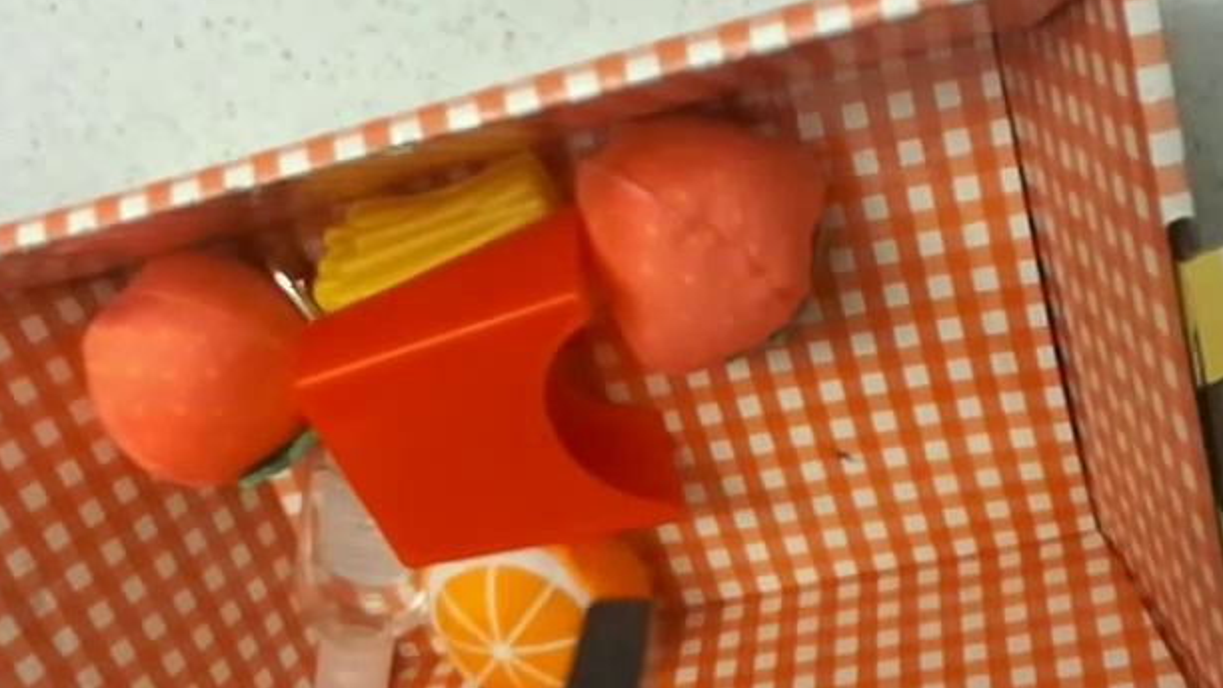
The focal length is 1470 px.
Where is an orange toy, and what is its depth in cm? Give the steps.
Pixel: (700, 191)
Edges: (594, 265), (822, 206)
Size in the image = sqrt((822 - 594)**2 + (265 - 206)**2) = 236 px
Physical size ~ 5.1 cm
Distance = focal length * physical size / size in the image = 1470 * 5.1 / 236 = 31.8 cm
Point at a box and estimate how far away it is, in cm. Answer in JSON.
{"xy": [958, 677], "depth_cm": 34.6}
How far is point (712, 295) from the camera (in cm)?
30.6
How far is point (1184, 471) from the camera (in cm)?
27.3
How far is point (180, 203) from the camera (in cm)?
25.7
